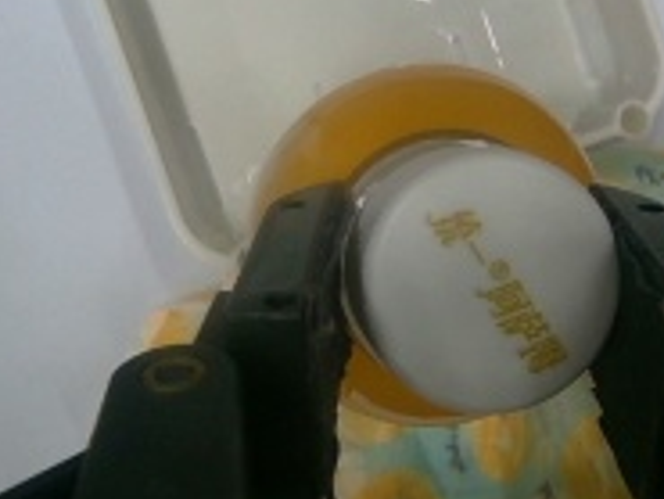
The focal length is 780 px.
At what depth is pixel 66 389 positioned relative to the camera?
1.075 feet

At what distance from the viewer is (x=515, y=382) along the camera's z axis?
0.092 m

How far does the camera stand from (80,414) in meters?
0.329

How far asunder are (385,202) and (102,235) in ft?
0.825

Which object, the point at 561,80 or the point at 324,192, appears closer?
the point at 324,192

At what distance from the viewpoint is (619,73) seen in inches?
13.03

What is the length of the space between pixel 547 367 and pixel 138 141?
0.851 feet

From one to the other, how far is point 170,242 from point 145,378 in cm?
25.9

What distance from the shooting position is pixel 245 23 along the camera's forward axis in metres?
0.322

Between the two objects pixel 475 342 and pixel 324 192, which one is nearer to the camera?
pixel 475 342

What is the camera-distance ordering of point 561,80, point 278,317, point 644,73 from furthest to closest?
1. point 561,80
2. point 644,73
3. point 278,317

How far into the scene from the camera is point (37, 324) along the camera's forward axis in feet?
1.064

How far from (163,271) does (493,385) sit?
252 mm

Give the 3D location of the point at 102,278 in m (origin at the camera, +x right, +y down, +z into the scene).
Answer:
(-0.093, 0.011, 0.325)

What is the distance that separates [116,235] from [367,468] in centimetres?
14.2

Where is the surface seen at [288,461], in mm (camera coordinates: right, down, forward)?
(-4, 21, 80)

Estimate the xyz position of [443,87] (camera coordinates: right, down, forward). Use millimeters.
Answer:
(20, -28, 135)

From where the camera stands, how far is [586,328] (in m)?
0.092

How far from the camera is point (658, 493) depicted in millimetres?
81

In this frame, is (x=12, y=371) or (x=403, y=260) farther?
(x=12, y=371)

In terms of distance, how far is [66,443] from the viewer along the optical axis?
12.97 inches

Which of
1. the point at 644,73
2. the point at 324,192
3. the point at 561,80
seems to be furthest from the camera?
the point at 561,80

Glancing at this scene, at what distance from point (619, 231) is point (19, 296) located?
0.279 meters
